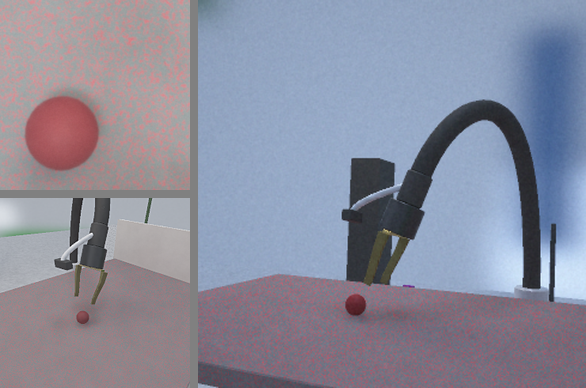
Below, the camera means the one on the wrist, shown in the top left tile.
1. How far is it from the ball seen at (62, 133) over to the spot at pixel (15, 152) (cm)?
6.6
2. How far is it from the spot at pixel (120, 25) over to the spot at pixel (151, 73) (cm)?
3.6
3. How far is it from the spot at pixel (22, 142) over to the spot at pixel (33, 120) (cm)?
4.8
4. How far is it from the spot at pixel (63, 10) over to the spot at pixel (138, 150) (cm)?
10.3
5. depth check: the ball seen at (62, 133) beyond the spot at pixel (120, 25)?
nope
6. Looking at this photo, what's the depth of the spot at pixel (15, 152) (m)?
0.201
